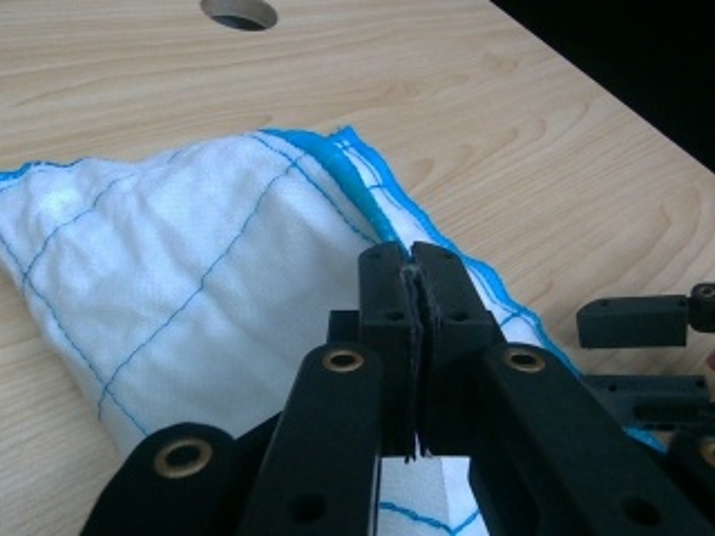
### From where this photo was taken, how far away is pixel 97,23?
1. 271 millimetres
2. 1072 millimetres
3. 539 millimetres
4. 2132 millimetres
1.

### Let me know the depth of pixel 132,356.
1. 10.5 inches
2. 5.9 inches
2.

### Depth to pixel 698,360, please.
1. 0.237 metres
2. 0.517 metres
1.

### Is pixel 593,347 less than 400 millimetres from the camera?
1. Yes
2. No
1.

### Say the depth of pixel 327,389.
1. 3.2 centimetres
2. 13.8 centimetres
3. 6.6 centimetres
3.

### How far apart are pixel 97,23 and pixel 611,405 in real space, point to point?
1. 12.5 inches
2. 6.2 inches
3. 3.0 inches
1.

